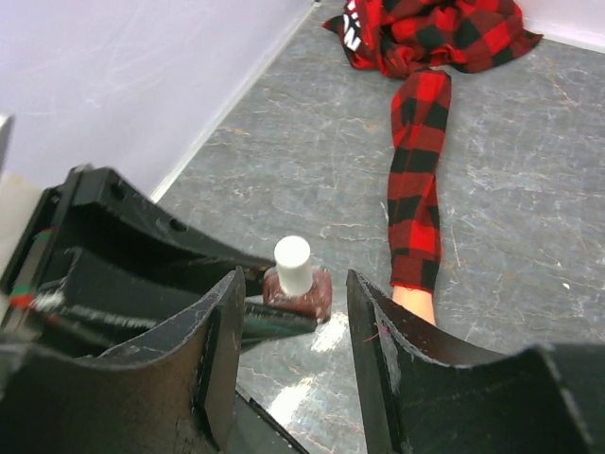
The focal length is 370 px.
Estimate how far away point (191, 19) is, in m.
0.623
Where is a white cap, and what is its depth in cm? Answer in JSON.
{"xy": [293, 250], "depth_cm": 15.8}
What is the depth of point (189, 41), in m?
0.639
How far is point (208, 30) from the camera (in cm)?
65.8
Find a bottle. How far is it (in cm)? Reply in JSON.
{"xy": [297, 288], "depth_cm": 17.3}
